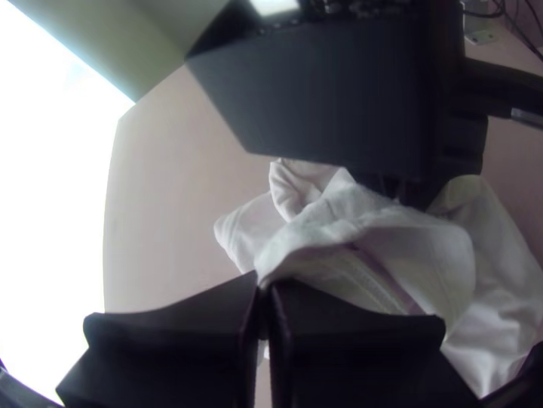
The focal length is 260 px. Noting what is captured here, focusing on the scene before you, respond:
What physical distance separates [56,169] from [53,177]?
0.077 feet

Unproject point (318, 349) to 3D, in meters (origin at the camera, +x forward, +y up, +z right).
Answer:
(0.037, -0.023, 0.008)

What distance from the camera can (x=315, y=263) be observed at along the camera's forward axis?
3.76 inches

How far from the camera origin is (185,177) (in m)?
0.336

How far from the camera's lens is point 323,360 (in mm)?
38

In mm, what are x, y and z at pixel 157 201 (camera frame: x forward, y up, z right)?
(345, 4, -162)

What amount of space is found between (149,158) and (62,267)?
279mm

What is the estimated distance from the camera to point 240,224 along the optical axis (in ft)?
0.798

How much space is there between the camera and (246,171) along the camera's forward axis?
29.4cm

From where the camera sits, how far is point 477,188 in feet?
0.538

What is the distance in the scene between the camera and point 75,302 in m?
0.361

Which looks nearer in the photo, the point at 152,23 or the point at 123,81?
the point at 123,81

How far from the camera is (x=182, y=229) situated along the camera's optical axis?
305mm

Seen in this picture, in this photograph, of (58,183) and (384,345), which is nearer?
(384,345)

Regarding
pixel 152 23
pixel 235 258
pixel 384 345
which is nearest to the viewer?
pixel 384 345

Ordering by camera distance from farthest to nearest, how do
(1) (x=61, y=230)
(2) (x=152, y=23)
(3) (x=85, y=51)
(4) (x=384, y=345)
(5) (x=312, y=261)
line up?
(2) (x=152, y=23)
(3) (x=85, y=51)
(1) (x=61, y=230)
(5) (x=312, y=261)
(4) (x=384, y=345)

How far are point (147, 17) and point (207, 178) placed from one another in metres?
1.189

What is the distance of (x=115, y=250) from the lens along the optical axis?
0.354m

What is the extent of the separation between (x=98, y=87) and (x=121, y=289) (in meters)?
0.688

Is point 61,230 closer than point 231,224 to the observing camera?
No

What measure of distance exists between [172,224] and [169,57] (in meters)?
1.186

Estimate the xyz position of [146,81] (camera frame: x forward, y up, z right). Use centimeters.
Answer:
(90.2, 50.7, -51.0)
